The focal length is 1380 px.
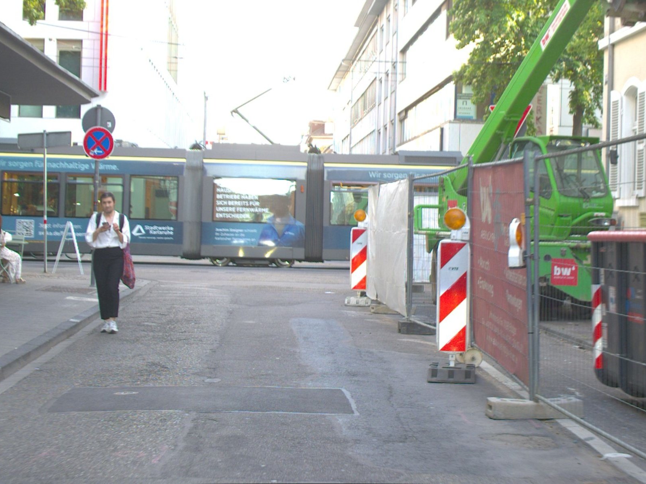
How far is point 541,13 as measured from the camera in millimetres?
46198

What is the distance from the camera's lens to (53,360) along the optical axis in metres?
13.8

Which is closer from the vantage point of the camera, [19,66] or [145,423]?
[145,423]

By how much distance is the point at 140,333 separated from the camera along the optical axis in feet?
54.8

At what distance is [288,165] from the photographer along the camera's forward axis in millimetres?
39037

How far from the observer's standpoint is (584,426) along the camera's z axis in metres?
10.1

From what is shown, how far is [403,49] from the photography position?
75.4 m

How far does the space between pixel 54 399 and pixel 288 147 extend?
1130 inches

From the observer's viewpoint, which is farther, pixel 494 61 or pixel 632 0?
pixel 494 61

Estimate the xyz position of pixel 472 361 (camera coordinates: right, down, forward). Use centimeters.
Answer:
(150, 119, 1389)

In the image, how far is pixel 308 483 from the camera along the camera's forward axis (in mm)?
7656

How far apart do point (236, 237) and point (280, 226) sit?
1265 millimetres

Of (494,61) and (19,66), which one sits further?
(494,61)

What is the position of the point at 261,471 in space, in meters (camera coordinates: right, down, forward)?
(-0.36, 1.32, 8.03)

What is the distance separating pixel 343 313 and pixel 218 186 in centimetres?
1910

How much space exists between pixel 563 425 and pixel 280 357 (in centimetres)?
438

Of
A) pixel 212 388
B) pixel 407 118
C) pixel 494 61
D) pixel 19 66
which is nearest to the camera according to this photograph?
pixel 212 388

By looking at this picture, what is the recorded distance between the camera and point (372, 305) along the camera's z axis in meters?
22.7

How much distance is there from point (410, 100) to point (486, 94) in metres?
19.7

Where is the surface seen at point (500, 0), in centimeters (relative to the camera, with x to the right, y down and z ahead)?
(565, -766, 4409)

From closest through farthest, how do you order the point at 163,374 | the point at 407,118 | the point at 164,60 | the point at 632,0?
the point at 163,374, the point at 632,0, the point at 164,60, the point at 407,118

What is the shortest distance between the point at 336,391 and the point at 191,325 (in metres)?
6.48

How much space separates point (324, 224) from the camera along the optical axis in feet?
128
